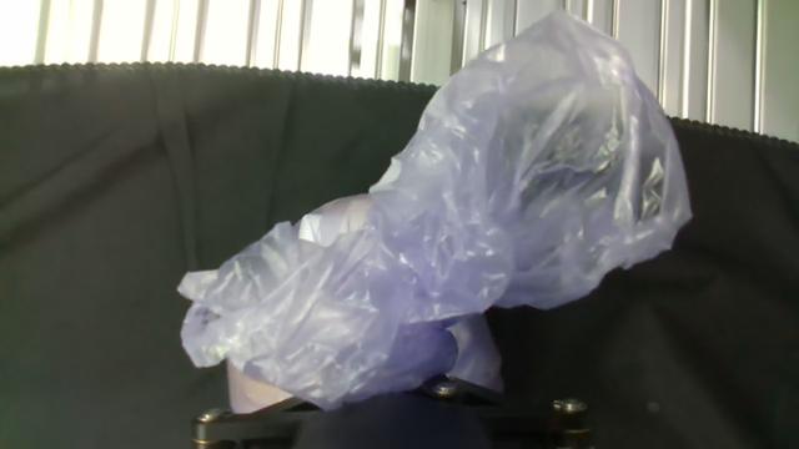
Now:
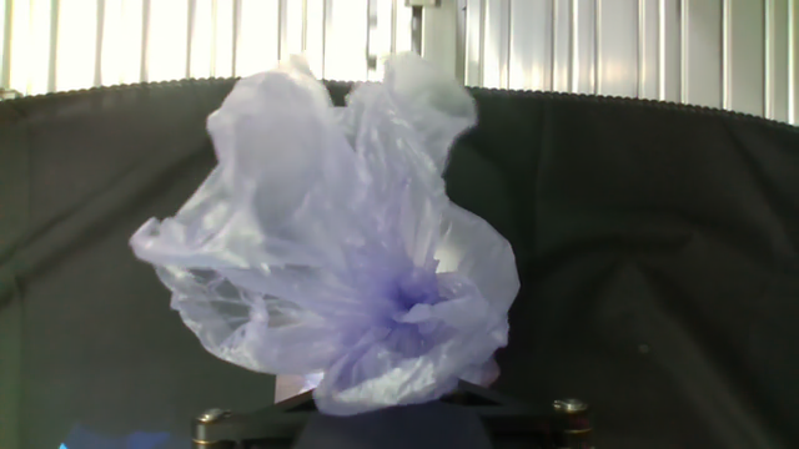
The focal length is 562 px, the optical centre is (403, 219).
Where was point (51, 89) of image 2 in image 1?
out of view
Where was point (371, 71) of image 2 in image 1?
[354, 66]
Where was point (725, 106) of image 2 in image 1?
[757, 130]
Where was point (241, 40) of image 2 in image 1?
[208, 22]
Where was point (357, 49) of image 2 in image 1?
[340, 41]
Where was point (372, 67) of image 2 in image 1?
[355, 62]
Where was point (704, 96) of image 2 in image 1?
[733, 118]
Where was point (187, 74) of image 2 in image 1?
[143, 56]
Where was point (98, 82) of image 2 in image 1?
[40, 60]
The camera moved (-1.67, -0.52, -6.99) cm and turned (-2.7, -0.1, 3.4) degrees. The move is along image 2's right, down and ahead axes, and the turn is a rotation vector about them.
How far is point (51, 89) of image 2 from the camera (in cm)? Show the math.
Match in image 1: out of view, so can't triangulate
Estimated depth ~ 49.4 cm
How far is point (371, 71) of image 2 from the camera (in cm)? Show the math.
Match in image 1: (354, 66)
Lens distortion: small
With the camera's turn undone = (354, 66) rotated by (2.7, 0.1, -3.4) degrees = (344, 40)
Shift in y = 40 - 71 = -31 px
Pixels from centre = 40 - 219 = -179 px
Depth = (focal length * move down - pixels from centre * move ahead) / shift = (562 * (-0.52) - (-179) * (-6.99)) / (-31) = (-292.24 - 1251.21) / (-31) = -1543.45 / (-31) = 49.8 cm
